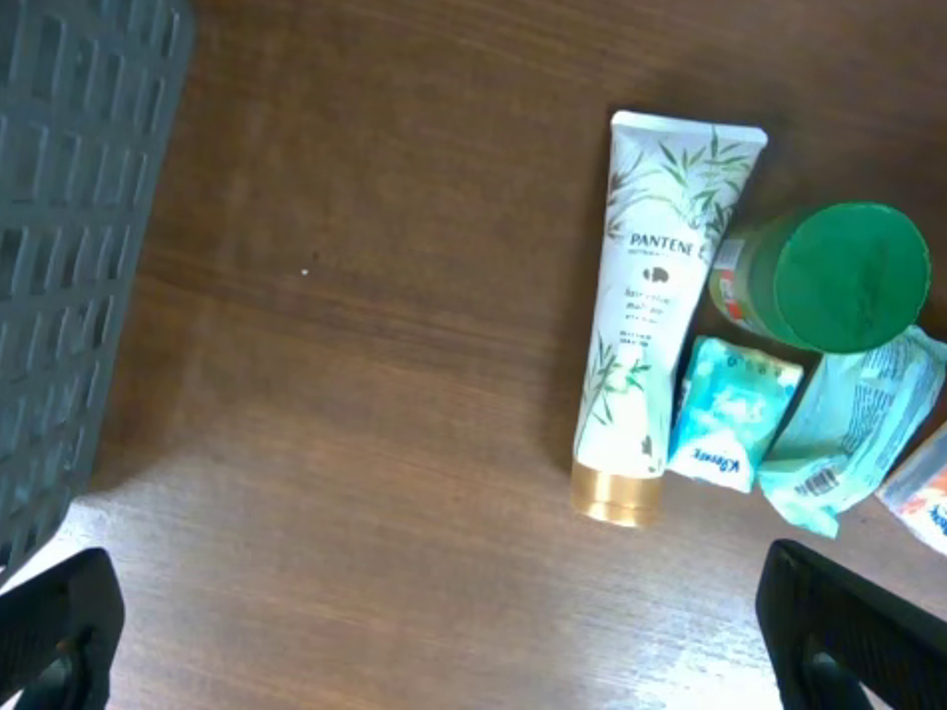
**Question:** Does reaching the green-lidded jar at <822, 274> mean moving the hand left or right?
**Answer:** right

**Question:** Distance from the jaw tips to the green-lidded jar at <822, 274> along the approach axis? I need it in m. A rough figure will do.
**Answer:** 0.19

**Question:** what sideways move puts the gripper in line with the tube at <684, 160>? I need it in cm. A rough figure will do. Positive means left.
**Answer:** -12

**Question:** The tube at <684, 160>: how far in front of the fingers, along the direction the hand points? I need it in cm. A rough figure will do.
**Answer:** 27

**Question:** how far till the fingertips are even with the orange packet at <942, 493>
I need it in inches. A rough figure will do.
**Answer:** 8

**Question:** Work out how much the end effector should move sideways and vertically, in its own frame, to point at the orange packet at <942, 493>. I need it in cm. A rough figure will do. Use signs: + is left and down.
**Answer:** (-27, 15)

